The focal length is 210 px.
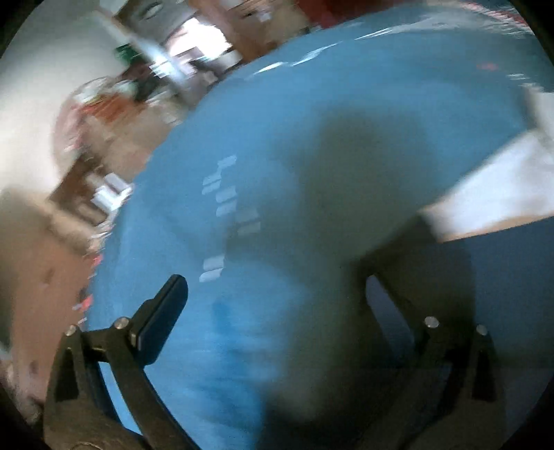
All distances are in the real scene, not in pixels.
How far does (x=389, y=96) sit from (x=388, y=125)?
0.154 ft

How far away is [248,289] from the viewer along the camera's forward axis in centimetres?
10.8

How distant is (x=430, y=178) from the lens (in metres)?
0.090

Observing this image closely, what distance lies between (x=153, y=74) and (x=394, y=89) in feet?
6.528

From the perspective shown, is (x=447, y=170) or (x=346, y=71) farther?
(x=346, y=71)

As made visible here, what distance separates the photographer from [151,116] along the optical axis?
1192 mm

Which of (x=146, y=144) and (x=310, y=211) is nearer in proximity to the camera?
(x=310, y=211)

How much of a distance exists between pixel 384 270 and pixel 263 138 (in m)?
0.157

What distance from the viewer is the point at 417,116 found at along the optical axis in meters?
0.115

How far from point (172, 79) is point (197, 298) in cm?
196.0

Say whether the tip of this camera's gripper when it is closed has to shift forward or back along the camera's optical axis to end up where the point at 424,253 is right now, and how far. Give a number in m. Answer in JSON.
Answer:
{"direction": "back", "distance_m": 0.052}

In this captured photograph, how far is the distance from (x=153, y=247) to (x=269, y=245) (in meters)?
0.127

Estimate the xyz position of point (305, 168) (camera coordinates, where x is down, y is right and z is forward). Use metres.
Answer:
(-0.037, 0.021, 0.141)

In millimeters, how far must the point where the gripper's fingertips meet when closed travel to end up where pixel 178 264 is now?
74

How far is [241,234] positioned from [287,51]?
0.556 m

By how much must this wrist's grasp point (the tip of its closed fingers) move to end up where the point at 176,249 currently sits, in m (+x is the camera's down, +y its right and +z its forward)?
(-0.015, -0.077, 0.030)

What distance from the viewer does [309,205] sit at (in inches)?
4.78

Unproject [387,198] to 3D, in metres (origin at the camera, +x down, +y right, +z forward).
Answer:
(-0.013, 0.059, 0.099)

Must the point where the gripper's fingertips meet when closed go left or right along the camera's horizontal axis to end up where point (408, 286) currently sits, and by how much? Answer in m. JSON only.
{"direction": "right", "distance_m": 0.058}

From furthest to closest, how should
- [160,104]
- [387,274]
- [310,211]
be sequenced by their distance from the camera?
[160,104], [310,211], [387,274]

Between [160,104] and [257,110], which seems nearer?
[257,110]

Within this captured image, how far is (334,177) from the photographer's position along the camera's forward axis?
0.409ft

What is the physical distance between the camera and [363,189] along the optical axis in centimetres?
11.0

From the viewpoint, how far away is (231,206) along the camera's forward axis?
0.156m

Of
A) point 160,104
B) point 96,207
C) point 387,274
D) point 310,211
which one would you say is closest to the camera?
point 387,274

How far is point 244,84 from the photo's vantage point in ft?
1.240

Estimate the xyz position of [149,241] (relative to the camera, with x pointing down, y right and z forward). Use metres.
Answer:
(0.017, -0.124, 0.191)
